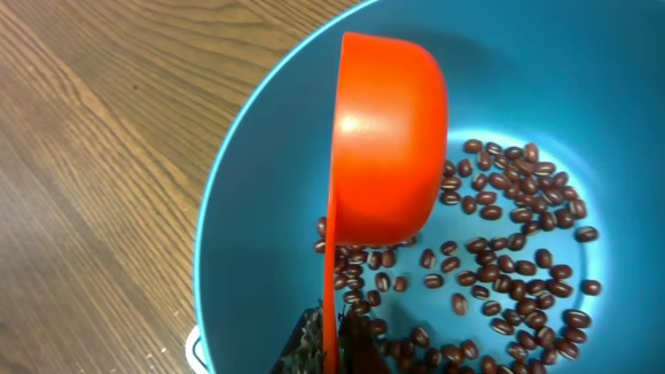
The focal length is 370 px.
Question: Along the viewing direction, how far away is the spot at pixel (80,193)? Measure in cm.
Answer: Relative to the camera, the spot at pixel (80,193) sits at a depth of 27.5 centimetres.

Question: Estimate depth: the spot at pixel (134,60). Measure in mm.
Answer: The spot at pixel (134,60) has a depth from the camera of 293 millimetres.

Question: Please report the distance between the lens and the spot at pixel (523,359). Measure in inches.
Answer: The spot at pixel (523,359) sits 5.3 inches from the camera.

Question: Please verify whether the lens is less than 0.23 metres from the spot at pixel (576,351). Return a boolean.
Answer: true

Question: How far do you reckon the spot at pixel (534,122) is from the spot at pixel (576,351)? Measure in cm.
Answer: The estimated distance from the spot at pixel (576,351) to the spot at pixel (534,122) is 8.8 centimetres.

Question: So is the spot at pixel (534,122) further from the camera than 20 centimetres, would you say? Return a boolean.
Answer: false

